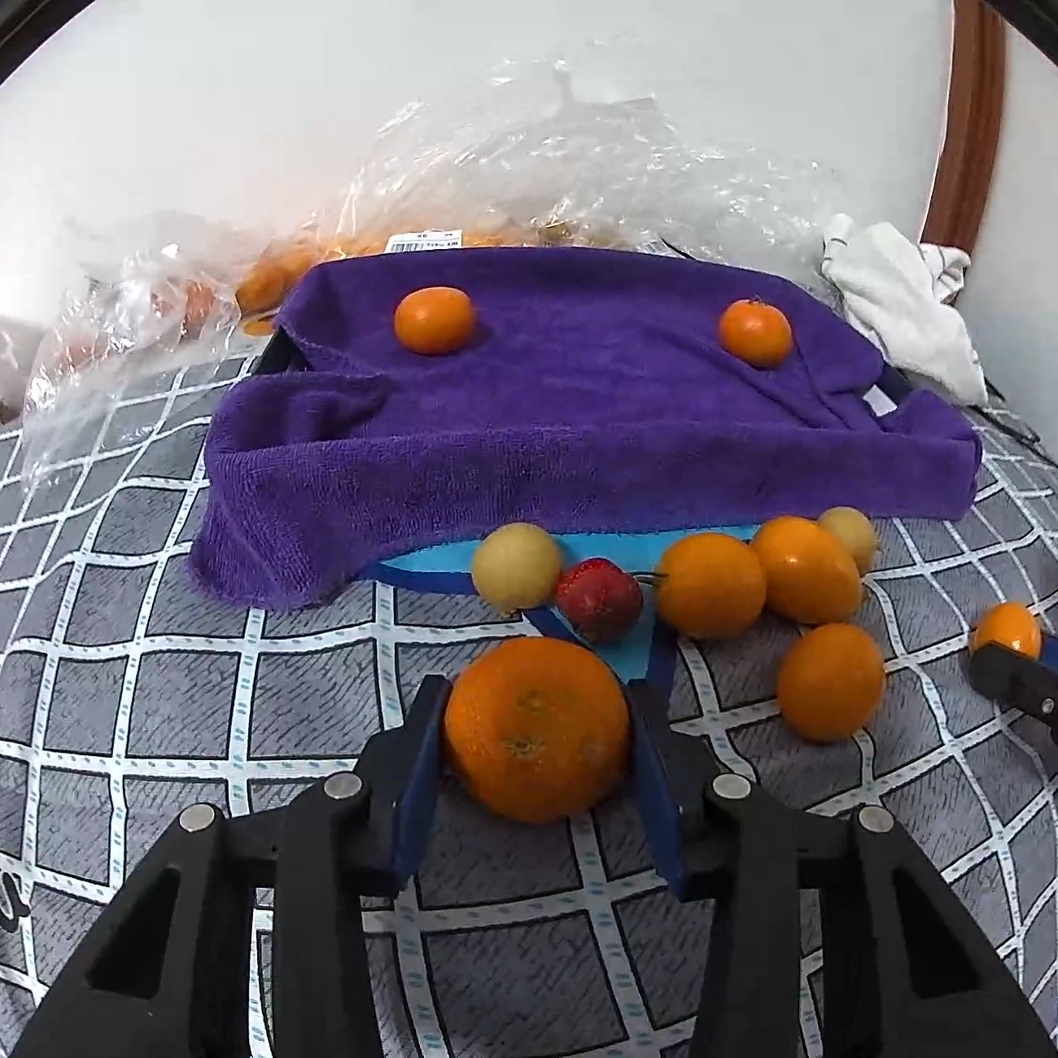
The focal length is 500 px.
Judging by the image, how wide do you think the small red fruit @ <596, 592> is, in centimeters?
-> 2.0 cm
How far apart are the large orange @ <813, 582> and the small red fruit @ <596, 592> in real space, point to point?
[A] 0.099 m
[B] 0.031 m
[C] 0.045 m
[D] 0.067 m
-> D
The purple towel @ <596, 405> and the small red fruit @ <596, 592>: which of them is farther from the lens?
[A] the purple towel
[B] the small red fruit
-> A
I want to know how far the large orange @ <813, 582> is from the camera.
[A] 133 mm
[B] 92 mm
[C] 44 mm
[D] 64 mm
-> A
